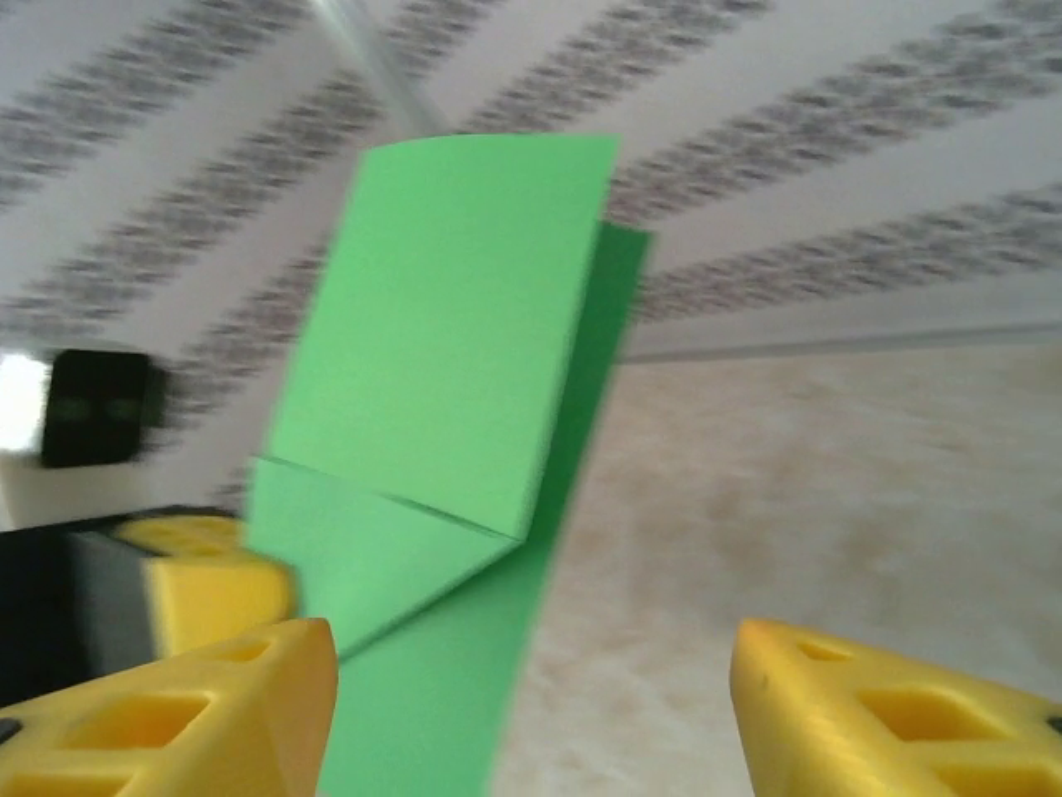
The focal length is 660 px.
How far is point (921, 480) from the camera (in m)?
0.464
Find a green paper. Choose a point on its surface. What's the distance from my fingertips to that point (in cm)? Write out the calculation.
Where the fingertips would meet: pixel (535, 652), depth ≈ 9.3 cm
Green paper: pixel (425, 377), depth ≈ 17.9 cm
Forward = object depth - fingertip depth = 17.9 - 9.3 = 8.6 cm
Right of the fingertips ≈ -3.0 cm
Down from the fingertips ≈ -4.3 cm
Straight-line distance = √(forward² + right² + down²) = √(8.6² + (-3.0)² + (-4.3)²) = 10.1 cm
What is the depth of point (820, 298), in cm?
65.4
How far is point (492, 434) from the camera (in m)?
0.167
